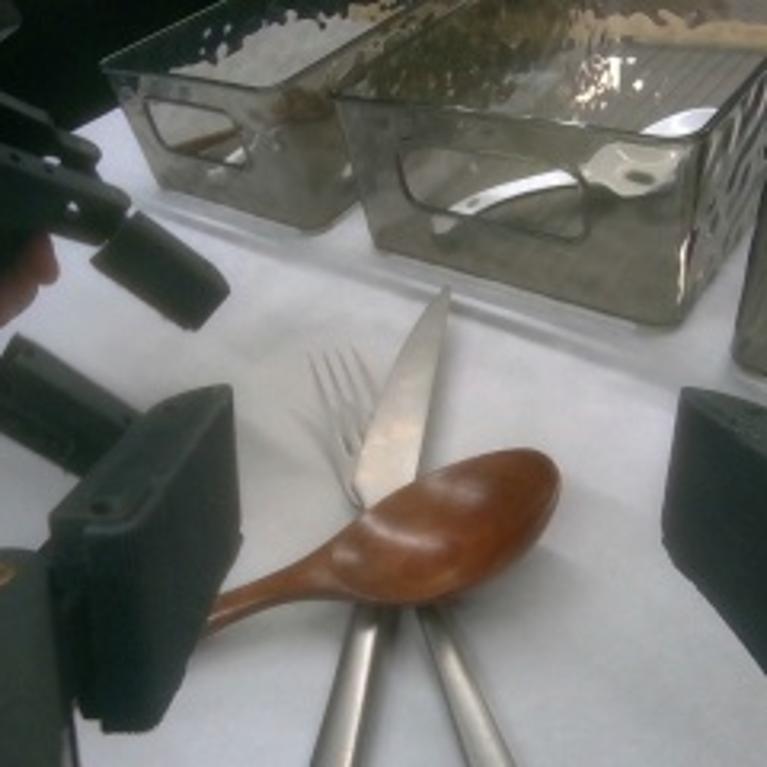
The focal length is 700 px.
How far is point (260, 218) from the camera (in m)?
0.378
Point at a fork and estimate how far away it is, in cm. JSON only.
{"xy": [346, 385], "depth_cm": 27.1}
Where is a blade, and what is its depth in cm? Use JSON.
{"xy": [391, 445], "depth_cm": 22.9}
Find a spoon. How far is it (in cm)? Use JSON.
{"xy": [461, 519], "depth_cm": 18.3}
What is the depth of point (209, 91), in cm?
33.0
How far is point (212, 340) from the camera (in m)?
0.309
